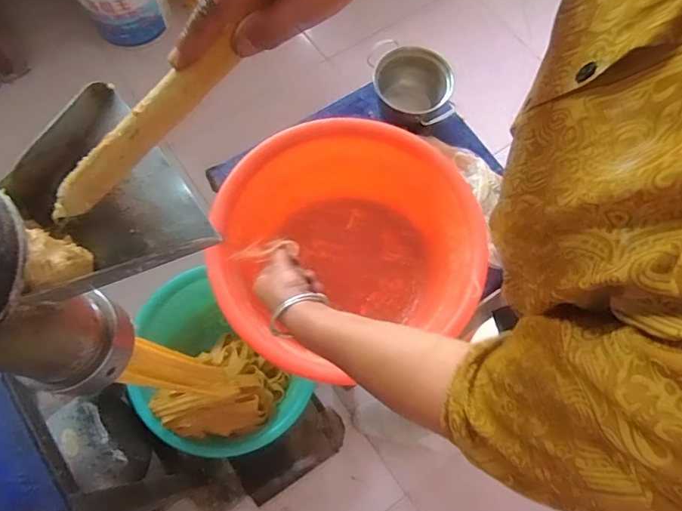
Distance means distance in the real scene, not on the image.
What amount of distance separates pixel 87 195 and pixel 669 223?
32.5 centimetres

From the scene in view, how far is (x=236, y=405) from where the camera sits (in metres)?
1.022

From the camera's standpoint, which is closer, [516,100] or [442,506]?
[442,506]

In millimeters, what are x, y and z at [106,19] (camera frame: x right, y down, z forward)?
(-729, -735, 1488)

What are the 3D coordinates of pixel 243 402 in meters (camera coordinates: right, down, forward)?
(-0.211, 0.319, 1.031)

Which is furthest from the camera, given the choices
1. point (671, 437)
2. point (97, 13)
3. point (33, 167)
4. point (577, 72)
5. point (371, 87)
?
point (97, 13)

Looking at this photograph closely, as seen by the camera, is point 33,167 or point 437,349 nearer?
point 33,167

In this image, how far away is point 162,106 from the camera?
30.1cm

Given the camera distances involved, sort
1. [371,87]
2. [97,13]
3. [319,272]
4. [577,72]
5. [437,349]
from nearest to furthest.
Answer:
[577,72] → [437,349] → [319,272] → [371,87] → [97,13]

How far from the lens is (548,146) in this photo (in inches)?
11.60

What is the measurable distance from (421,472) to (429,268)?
0.577 meters

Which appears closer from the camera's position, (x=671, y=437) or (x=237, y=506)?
(x=671, y=437)

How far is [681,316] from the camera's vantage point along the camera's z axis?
0.207 meters

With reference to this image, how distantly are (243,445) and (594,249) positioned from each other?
956 mm

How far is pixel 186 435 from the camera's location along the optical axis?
1.010 m

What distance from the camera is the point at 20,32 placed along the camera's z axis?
1566 millimetres

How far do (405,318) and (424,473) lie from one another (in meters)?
0.529

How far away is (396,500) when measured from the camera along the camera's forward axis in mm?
1154

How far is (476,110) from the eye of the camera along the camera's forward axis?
4.997 feet

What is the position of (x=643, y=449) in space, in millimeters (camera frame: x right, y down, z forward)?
(135, 87, 216)

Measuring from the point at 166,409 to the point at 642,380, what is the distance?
0.926 m

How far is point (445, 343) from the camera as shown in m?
0.447

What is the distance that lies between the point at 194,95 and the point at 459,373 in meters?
0.284
